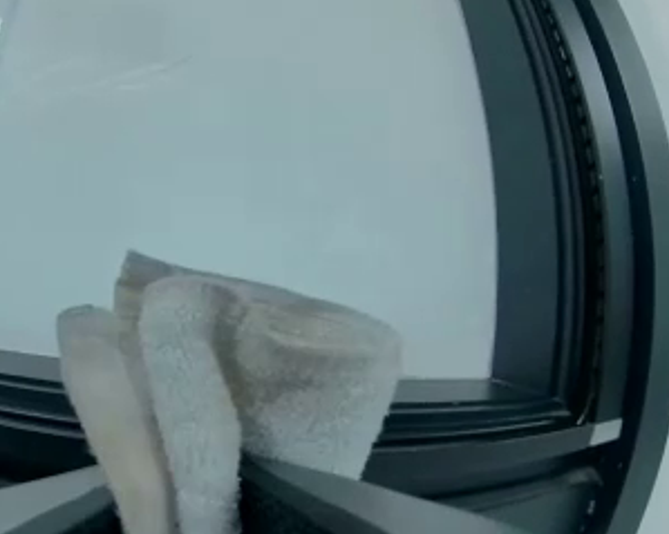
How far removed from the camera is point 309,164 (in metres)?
0.214

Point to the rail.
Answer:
(392, 403)

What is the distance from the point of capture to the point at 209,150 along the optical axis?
7.57 inches

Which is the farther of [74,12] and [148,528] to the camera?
[74,12]

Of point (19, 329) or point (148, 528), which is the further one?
point (19, 329)

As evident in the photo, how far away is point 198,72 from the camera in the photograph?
196 millimetres

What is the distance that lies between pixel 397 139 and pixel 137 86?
176mm

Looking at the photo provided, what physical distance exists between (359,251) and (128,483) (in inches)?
7.06

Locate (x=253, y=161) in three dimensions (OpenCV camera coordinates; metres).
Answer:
(-0.047, -0.065, 0.201)

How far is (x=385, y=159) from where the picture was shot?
234 mm

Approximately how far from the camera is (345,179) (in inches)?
8.72

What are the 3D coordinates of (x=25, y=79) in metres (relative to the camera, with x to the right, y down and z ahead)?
(-0.195, -0.139, 0.151)

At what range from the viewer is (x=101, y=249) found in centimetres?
16.2

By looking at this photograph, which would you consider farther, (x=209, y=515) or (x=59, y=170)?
(x=59, y=170)

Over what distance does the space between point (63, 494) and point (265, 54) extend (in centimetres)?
26.0

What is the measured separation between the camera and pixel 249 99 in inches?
8.09

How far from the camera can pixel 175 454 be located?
2.94 inches

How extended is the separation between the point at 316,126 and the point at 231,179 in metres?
0.068

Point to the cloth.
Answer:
(222, 378)
